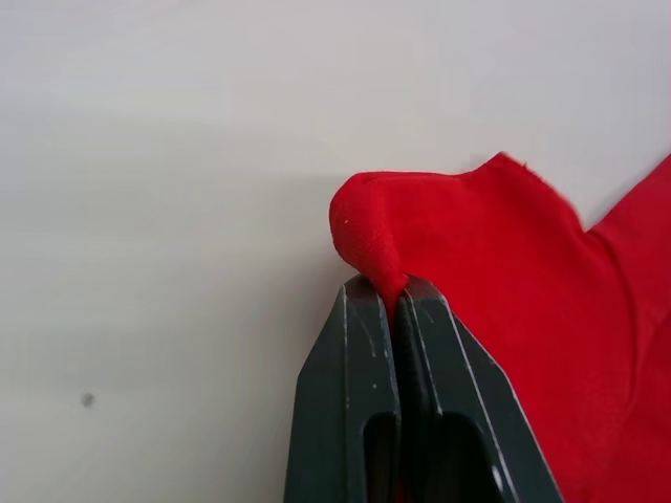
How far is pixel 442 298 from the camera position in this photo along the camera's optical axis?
0.07 m

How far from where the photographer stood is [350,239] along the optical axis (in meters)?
0.09

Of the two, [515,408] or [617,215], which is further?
[617,215]

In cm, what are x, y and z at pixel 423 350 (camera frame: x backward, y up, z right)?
(-6.4, -1.5, 1.3)

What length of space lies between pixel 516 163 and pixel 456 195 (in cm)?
2.7

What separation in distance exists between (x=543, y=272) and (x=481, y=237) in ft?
0.07

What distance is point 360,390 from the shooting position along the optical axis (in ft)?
0.19

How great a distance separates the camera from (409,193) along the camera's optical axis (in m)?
0.11

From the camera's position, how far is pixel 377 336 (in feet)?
0.21

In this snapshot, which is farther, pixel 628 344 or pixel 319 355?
pixel 628 344

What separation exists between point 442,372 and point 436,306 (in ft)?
0.04

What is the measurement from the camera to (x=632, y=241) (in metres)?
0.14

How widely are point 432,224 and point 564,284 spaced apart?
0.149 ft

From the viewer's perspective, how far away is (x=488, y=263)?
4.71 inches

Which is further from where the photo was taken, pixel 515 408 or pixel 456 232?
pixel 456 232

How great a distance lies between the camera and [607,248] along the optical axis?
13.2 cm

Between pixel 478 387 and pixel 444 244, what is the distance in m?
0.06

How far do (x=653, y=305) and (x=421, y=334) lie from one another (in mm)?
103

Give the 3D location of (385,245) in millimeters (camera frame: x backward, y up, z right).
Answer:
(-85, 1, 10)

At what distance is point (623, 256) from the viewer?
0.13m

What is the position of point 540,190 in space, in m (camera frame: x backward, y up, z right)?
(-0.130, 0.019, 0.065)
